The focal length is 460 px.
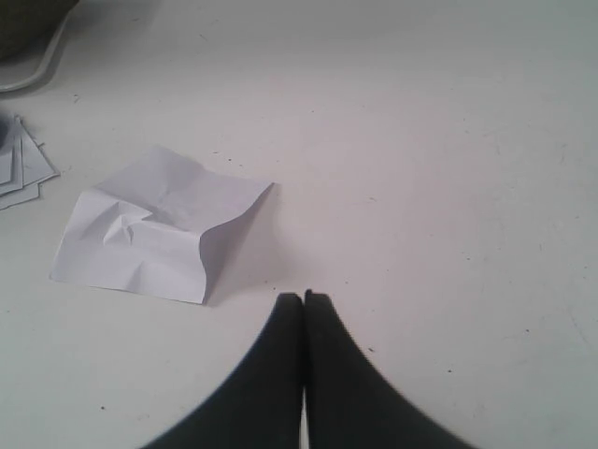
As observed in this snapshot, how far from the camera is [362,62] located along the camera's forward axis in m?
0.495

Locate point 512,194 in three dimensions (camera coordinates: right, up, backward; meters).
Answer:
(0.160, 0.007, -0.344)

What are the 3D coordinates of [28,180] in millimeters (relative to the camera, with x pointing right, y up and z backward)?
(-209, 18, -361)

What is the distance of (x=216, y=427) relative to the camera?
64 mm

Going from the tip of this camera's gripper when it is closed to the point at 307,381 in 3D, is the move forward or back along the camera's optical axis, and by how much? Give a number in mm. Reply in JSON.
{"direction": "back", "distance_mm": 28}

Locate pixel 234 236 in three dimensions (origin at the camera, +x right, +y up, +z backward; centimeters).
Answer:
(-4.3, -2.2, -31.1)

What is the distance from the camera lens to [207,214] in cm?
31.7

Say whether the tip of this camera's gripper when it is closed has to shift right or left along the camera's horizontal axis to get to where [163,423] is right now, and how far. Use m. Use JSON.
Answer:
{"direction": "left", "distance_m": 0.067}

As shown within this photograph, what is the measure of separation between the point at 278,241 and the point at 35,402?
161 millimetres

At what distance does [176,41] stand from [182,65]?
0.057 meters

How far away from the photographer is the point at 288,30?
0.554 metres

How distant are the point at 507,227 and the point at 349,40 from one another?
0.306 metres

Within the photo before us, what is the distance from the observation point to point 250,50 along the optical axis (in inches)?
20.46

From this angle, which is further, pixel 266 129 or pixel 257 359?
pixel 266 129

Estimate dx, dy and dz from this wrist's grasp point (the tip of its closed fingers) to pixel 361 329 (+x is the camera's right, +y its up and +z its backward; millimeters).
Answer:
(35, -39, -142)

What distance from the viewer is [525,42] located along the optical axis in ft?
1.708

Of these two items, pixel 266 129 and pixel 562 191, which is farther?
pixel 266 129

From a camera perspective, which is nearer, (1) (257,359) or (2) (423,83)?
(1) (257,359)

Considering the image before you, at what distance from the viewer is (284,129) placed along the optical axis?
409 millimetres

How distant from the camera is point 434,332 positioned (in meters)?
0.260

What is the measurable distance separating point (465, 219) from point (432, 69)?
0.716 feet

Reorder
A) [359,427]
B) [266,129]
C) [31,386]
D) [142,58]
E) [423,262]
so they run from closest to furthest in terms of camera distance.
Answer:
[359,427] < [31,386] < [423,262] < [266,129] < [142,58]

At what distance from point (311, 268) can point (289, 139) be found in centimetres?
14.2

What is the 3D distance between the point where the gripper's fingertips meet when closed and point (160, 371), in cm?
15.9

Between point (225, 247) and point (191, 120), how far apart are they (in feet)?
0.542

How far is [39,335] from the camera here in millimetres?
264

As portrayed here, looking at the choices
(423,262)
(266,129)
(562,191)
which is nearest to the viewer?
(423,262)
